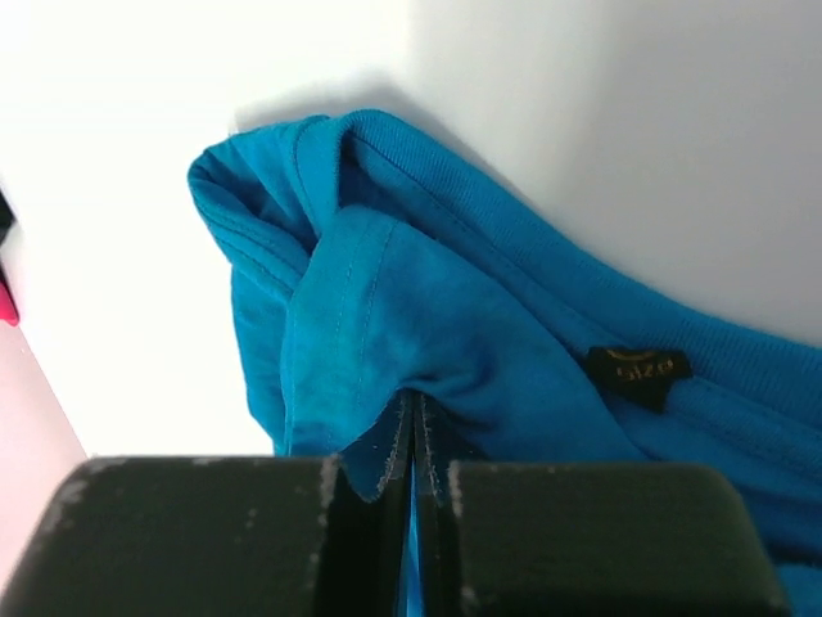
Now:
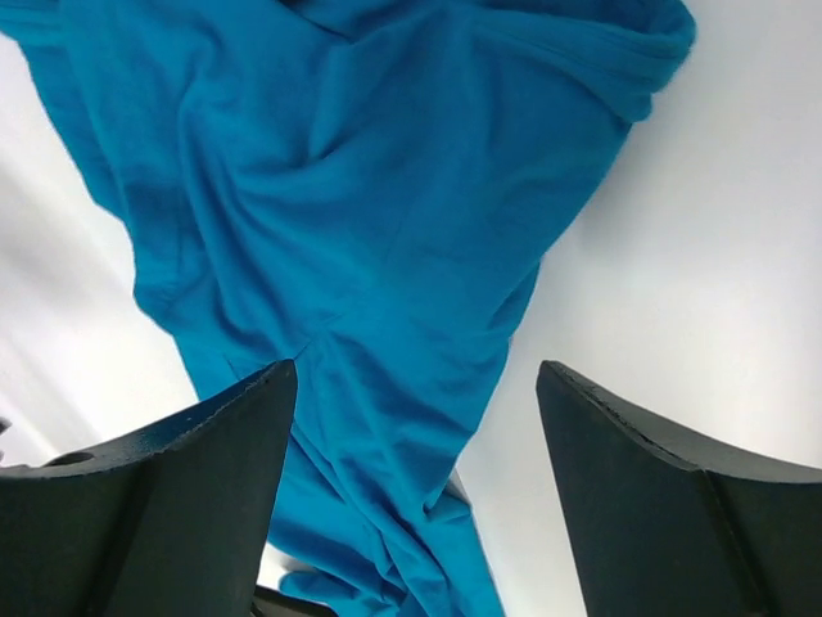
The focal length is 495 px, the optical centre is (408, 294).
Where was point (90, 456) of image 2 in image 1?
on the gripper
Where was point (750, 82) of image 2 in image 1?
out of view
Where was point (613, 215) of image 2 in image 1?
out of view
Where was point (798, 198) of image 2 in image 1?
out of view
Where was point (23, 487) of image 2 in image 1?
on the gripper
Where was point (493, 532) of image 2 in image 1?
out of view
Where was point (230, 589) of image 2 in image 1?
on the gripper
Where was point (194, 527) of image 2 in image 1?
on the gripper
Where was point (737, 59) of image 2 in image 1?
out of view
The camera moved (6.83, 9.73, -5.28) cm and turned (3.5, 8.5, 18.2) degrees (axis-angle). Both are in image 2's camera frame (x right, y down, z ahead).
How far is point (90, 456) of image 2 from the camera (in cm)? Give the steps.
Same point in image 1: it moves with the camera, so can't triangulate
Estimated depth ≈ 7.5 cm
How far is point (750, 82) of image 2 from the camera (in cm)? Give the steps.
Same point in image 1: out of view, so can't triangulate
Estimated depth ≈ 14.6 cm
